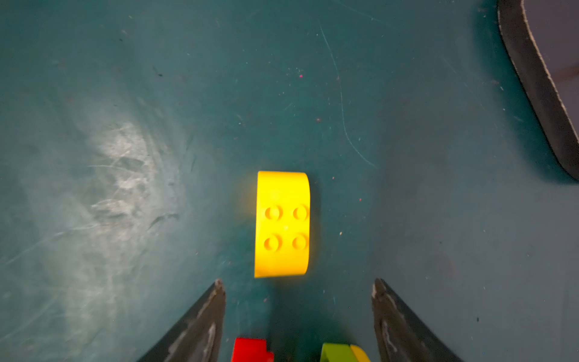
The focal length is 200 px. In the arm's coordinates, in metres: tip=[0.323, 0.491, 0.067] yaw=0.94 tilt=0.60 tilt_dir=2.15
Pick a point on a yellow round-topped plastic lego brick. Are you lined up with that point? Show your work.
Yellow round-topped plastic lego brick: at (281, 223)
Going straight down, the gripper lands at: (284, 274)
Gap right in the image ≈ -0.003 m
Gap up in the image ≈ 0.028 m
Image right, in the arm's axes = (cos(yaw), sin(yaw)) = (cos(0.94), sin(0.94)) = (0.590, 0.808)
Image up, in the arm's axes = (-sin(yaw), cos(yaw)) = (-0.808, 0.590)
Move = gap right · image right + gap up · image up = -0.003 · (0.590, 0.808) + 0.028 · (-0.808, 0.590) = (-0.024, 0.014) m
Goal = tip + move = (0.323, 0.491) + (-0.024, 0.014) = (0.299, 0.505) m
Length of the move = √((-0.024)² + 0.014²) = 0.028 m
Lined up (within 0.02 m)? 0.028 ≥ 0.02, so no
